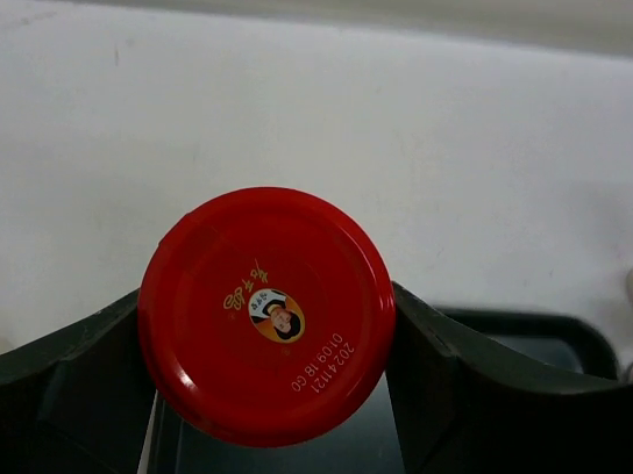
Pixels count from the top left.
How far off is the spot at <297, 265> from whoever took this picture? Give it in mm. 117
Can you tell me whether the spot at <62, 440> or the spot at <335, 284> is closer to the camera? spot at <62, 440>
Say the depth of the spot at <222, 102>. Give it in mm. 417
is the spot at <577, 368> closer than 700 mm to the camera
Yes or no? yes
